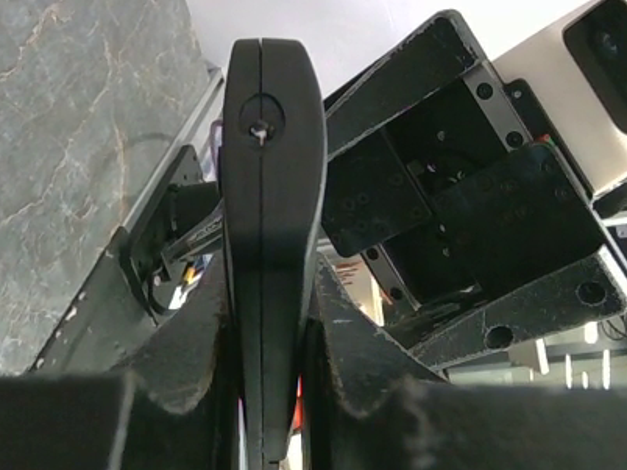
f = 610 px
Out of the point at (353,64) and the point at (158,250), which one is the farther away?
the point at (353,64)
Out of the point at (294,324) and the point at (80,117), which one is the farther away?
the point at (80,117)
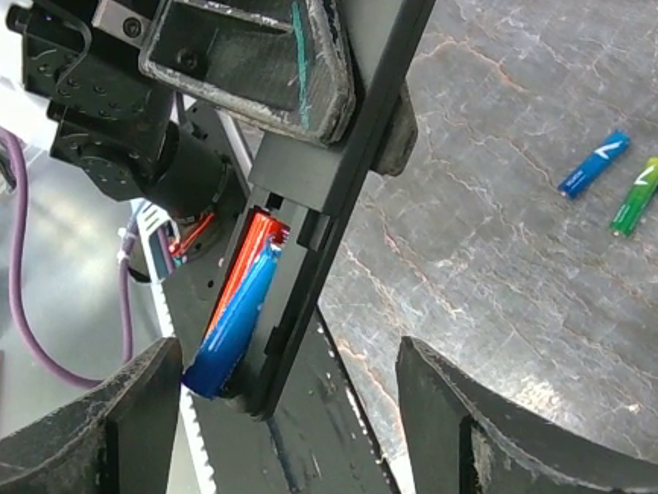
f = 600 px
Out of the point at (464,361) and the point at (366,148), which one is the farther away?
the point at (464,361)
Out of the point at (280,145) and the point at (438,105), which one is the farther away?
the point at (438,105)
